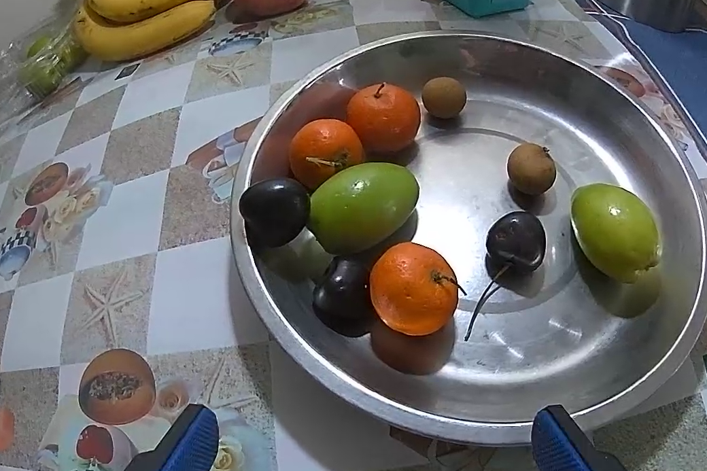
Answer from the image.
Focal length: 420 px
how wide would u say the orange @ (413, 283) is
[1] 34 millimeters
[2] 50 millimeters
[1]
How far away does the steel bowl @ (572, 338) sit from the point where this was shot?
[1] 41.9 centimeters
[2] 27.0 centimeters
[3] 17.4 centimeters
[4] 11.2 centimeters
[3]
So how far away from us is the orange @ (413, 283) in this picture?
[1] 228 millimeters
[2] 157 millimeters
[2]
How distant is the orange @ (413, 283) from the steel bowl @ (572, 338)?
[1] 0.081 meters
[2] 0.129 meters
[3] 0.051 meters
[1]
